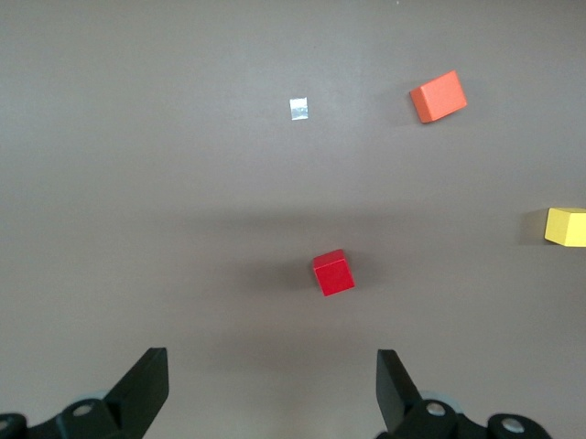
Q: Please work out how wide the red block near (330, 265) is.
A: 5.0 centimetres
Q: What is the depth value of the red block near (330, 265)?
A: 51.9 centimetres
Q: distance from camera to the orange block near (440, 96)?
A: 46.3 centimetres
